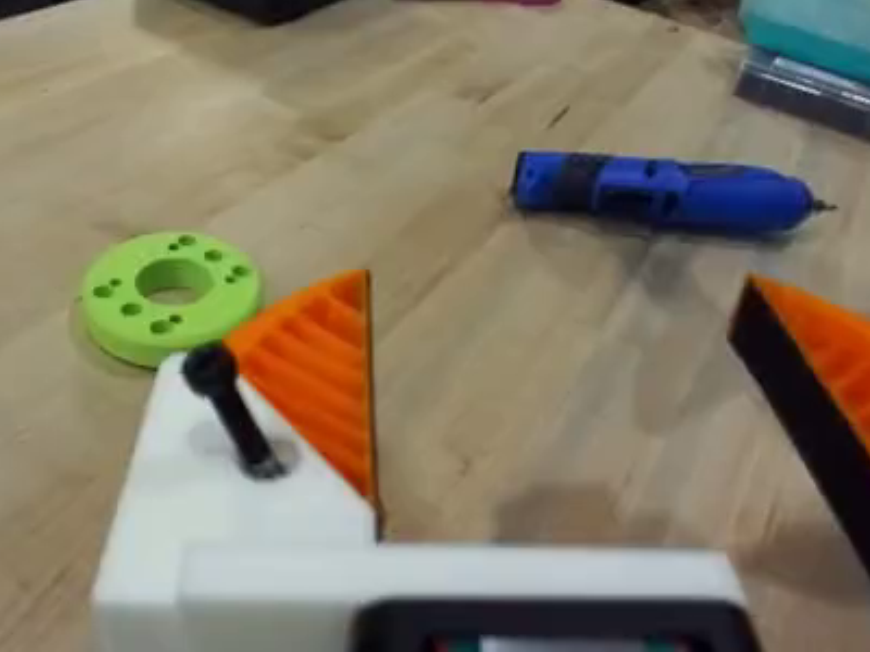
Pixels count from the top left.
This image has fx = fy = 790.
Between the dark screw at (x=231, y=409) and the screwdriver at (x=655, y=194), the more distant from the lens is the screwdriver.
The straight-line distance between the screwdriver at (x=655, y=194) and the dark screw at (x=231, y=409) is 45.0 cm.
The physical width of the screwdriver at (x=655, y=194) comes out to 4.6 cm.
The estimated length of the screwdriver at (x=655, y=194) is 22.6 cm.
